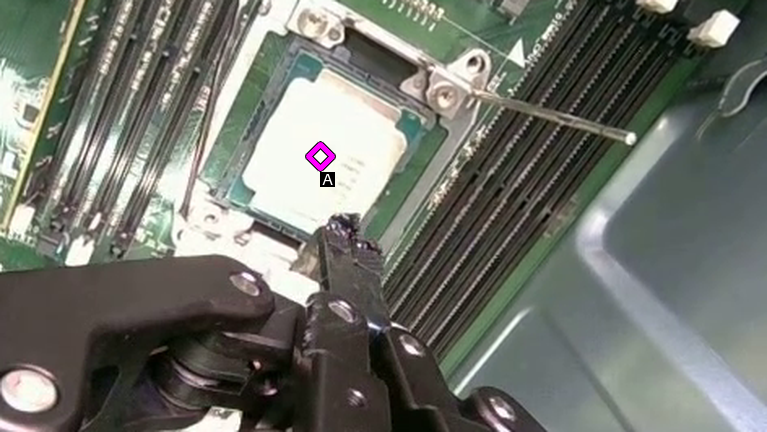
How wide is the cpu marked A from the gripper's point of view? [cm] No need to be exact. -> Approximately 4 centimetres
